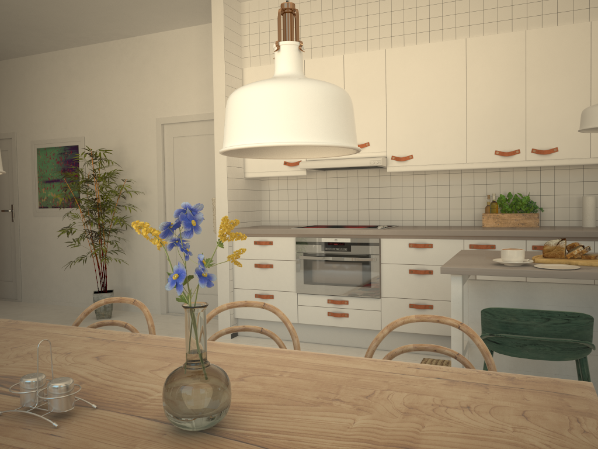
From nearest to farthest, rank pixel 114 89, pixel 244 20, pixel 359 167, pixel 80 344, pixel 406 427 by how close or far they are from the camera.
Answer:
1. pixel 406 427
2. pixel 80 344
3. pixel 359 167
4. pixel 244 20
5. pixel 114 89

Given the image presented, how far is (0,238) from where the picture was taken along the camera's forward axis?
6396mm

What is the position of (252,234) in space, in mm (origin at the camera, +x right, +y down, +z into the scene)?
(-388, 117, 4325)

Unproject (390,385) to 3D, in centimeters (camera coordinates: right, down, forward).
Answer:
(19, 34, 108)

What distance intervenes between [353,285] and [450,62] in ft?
5.98

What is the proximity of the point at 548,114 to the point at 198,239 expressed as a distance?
3.33 metres

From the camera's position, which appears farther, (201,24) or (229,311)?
(201,24)

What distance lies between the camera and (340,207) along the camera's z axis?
4586mm

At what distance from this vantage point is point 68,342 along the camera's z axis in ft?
4.79

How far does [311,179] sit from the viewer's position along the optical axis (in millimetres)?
4683

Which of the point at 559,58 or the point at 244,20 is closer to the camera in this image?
the point at 559,58

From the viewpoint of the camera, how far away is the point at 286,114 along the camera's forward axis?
737 millimetres

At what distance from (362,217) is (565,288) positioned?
2298mm

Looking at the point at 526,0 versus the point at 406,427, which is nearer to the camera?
the point at 406,427

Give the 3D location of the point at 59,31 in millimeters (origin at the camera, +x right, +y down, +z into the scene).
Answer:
(-2412, -1902, 5223)

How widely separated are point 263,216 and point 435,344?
198cm

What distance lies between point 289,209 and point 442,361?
193 centimetres

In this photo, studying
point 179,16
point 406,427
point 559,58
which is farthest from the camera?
point 179,16

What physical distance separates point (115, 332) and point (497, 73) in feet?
10.7

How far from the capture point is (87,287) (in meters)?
5.81

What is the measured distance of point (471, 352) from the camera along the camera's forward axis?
2.50 metres

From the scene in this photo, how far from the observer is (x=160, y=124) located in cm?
531

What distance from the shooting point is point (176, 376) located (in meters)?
0.87
